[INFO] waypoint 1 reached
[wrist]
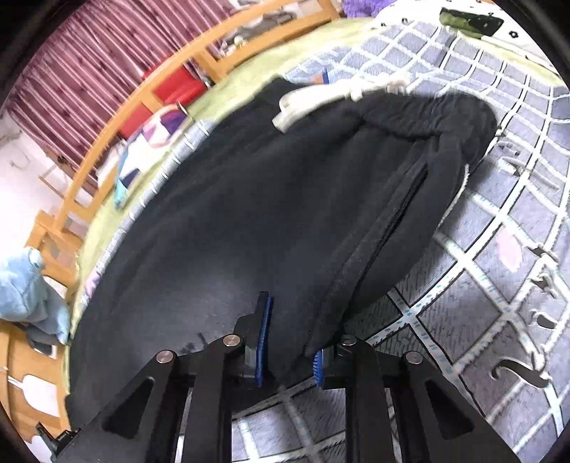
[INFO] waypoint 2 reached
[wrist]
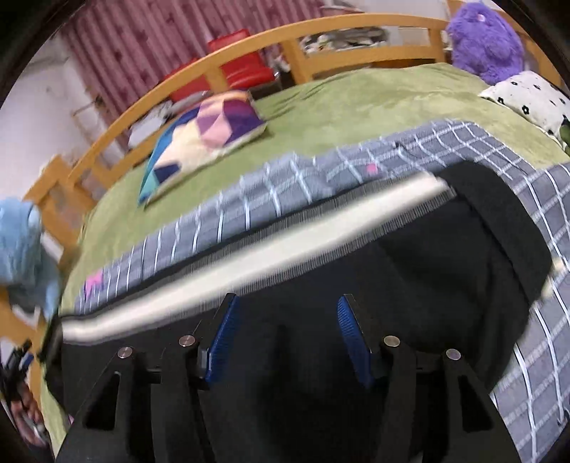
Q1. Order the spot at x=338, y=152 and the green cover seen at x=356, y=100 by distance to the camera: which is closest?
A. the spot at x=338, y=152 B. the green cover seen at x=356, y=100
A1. A. the spot at x=338, y=152

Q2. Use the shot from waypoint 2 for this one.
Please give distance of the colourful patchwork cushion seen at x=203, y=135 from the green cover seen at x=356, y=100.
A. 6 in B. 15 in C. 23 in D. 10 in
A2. B. 15 in

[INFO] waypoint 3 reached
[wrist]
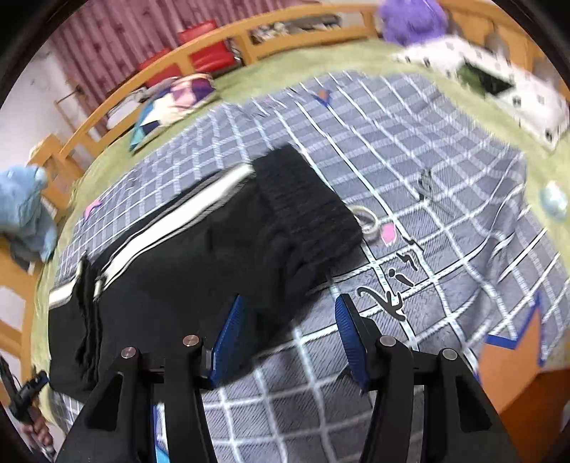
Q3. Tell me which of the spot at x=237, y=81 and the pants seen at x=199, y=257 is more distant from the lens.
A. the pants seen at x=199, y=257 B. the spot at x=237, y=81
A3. B. the spot at x=237, y=81

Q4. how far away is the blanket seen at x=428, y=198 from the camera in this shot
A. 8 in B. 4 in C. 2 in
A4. A. 8 in

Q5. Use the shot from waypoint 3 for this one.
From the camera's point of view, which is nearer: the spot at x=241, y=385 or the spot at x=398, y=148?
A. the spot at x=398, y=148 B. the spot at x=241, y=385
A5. B. the spot at x=241, y=385

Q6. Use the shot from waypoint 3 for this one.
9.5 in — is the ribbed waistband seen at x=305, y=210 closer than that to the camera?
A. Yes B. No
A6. A. Yes

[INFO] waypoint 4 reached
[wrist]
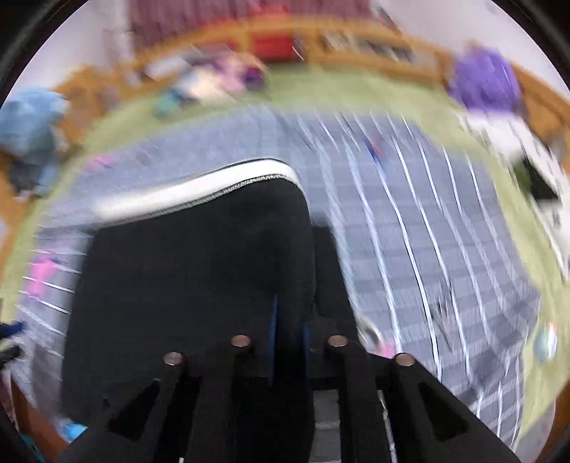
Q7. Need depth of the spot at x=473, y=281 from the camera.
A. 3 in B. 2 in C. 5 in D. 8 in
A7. D. 8 in

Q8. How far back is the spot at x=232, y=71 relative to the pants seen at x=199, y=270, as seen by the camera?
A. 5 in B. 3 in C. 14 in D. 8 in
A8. C. 14 in

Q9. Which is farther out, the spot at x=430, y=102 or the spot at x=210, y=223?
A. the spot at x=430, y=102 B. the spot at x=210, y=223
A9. A. the spot at x=430, y=102

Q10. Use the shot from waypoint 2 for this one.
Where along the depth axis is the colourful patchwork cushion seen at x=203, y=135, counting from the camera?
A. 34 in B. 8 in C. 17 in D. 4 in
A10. C. 17 in

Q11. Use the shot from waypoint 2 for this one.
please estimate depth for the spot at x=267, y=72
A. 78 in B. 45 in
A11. B. 45 in

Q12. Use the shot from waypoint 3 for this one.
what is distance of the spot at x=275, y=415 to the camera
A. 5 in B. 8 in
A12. A. 5 in

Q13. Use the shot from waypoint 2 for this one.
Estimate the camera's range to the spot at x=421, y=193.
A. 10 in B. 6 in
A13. B. 6 in

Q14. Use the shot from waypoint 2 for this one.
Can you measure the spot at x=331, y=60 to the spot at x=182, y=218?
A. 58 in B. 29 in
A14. B. 29 in

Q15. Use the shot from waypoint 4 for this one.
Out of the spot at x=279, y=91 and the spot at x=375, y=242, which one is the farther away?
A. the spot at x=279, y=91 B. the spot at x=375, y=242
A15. A. the spot at x=279, y=91

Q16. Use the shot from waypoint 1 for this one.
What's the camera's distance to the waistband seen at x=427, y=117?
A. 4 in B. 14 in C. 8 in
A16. A. 4 in

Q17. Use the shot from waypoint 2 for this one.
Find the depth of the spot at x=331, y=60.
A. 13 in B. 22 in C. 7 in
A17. B. 22 in

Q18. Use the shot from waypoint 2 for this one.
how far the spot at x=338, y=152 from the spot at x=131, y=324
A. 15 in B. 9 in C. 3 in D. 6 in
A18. A. 15 in

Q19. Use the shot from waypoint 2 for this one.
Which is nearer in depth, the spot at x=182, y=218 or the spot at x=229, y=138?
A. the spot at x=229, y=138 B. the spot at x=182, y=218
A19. B. the spot at x=182, y=218

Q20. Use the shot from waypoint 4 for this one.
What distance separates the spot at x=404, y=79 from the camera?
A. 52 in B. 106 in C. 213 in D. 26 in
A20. D. 26 in

